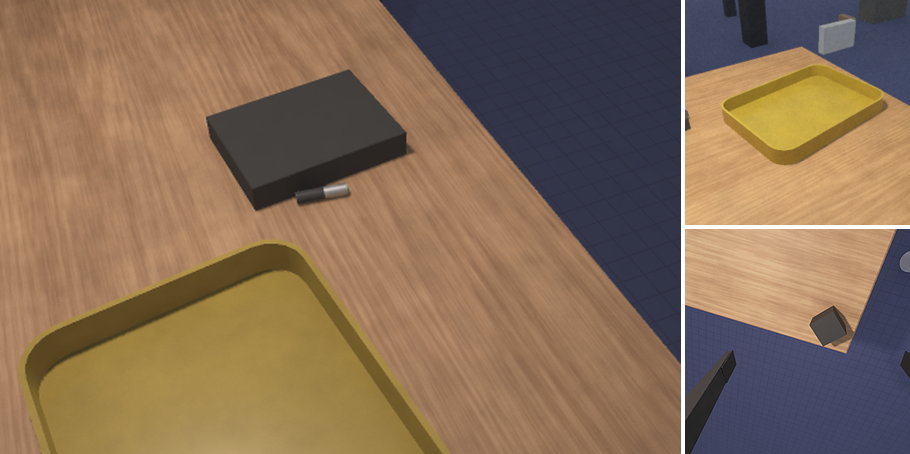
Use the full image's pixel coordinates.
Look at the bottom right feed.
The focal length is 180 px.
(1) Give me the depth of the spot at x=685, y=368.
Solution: 54.0 in
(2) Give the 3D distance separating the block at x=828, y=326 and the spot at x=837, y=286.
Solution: 2.0 in
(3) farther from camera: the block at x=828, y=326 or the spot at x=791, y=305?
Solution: The spot at x=791, y=305
